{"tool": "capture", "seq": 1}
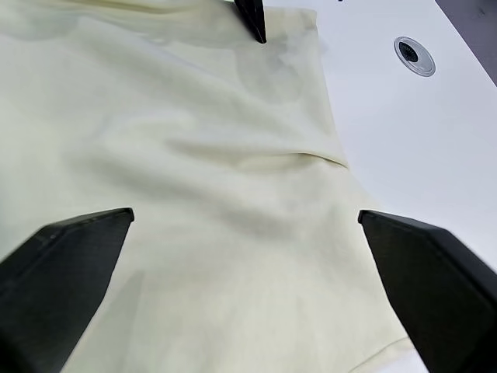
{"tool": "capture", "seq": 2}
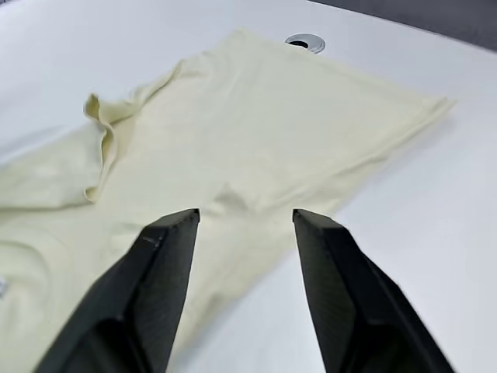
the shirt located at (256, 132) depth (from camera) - 26.3 centimetres
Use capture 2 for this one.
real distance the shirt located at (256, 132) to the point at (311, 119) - 6.3 centimetres
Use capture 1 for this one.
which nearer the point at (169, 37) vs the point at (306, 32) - the point at (169, 37)
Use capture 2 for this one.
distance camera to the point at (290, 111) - 27.6 centimetres
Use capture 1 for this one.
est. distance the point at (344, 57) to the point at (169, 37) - 17.3 centimetres
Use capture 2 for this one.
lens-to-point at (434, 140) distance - 23.2 centimetres
